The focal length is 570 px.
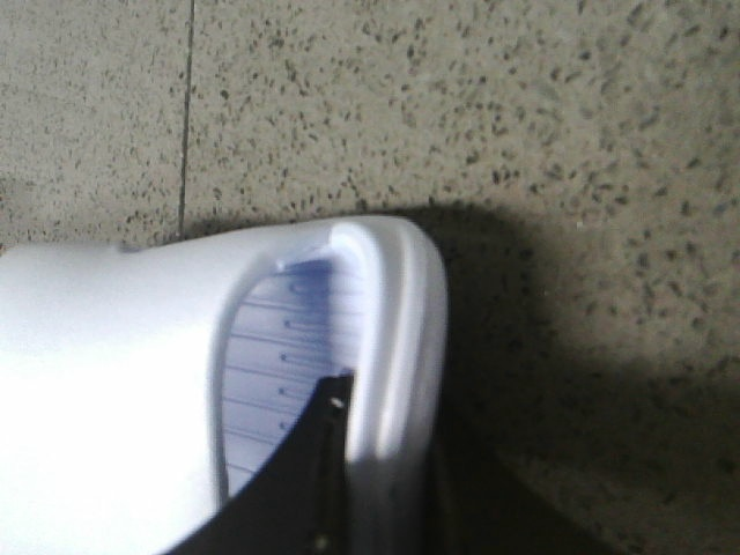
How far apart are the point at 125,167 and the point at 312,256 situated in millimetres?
129

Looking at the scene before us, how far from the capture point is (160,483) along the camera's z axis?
0.11 metres

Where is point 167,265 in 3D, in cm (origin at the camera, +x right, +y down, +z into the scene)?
(-4.3, 0.0, 12.2)

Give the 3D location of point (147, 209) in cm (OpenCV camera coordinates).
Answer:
(-7.7, -1.9, 20.2)

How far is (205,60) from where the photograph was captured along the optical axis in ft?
0.62

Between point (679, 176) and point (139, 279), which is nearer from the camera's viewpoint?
point (679, 176)

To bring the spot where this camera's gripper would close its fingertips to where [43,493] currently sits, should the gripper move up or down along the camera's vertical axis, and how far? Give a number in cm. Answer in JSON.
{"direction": "down", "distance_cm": 1.8}

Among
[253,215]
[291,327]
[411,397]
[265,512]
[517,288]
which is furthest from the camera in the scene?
[253,215]

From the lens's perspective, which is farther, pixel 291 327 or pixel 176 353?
pixel 291 327

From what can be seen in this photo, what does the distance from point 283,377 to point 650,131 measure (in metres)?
0.10

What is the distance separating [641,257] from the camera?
0.342 ft

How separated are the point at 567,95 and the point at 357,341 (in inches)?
2.68

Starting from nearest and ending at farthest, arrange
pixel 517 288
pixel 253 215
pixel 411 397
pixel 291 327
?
1. pixel 411 397
2. pixel 517 288
3. pixel 291 327
4. pixel 253 215

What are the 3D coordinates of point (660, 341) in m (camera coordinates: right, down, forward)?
(0.052, 0.014, 0.101)

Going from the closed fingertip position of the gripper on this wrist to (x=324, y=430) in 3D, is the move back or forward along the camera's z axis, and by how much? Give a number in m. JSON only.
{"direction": "back", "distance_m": 0.025}

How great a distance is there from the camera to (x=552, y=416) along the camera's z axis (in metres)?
0.11

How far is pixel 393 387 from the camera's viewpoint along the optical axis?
9.3cm

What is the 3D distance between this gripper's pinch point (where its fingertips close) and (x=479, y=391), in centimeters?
2.2

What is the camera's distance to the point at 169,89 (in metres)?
0.20

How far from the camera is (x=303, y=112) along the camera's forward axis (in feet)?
0.52

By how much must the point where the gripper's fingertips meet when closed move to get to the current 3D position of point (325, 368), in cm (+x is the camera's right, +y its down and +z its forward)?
(-1.3, -0.6, 2.5)

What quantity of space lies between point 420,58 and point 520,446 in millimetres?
90

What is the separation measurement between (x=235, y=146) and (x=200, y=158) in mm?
17

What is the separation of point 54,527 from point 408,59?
13.4 centimetres

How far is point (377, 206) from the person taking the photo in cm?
14.1

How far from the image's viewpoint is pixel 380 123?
142 millimetres

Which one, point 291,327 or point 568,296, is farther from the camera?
point 291,327
